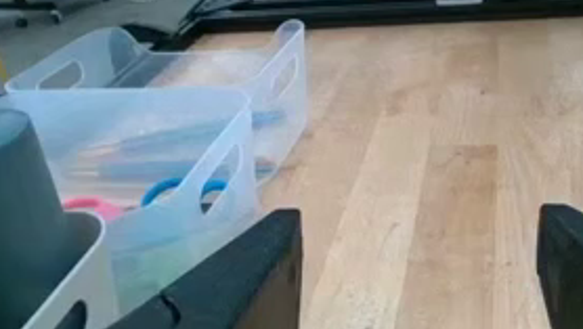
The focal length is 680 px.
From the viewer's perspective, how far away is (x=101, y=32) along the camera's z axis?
598 millimetres

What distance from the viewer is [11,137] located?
0.873 feet

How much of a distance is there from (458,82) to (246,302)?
53.4 centimetres

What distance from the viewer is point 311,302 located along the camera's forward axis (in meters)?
0.36

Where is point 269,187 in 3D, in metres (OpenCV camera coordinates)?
(-0.014, 0.015, 0.480)

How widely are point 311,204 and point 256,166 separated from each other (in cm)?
5.9

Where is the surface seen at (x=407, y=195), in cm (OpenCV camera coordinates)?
(7.6, 2.0, 43.9)

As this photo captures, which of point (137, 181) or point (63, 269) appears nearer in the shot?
point (63, 269)

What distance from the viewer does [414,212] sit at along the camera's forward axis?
421 mm

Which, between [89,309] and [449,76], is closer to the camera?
[89,309]

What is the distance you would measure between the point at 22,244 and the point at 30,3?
13.509ft

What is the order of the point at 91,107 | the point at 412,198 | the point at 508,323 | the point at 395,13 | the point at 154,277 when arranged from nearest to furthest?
1. the point at 508,323
2. the point at 154,277
3. the point at 412,198
4. the point at 91,107
5. the point at 395,13

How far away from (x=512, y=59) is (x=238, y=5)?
37.8 cm

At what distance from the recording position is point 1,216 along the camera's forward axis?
27.0 cm

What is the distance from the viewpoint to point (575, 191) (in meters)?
0.41

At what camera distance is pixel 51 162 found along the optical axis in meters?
0.50

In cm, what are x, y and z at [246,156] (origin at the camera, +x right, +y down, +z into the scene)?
(-2.7, -0.6, 42.4)

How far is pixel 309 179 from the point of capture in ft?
1.57

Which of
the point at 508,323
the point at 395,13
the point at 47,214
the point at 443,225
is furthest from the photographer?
the point at 395,13

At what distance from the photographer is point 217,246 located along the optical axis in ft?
1.28

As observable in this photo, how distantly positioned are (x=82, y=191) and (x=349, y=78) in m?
0.26

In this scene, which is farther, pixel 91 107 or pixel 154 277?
pixel 91 107

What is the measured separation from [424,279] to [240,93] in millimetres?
167
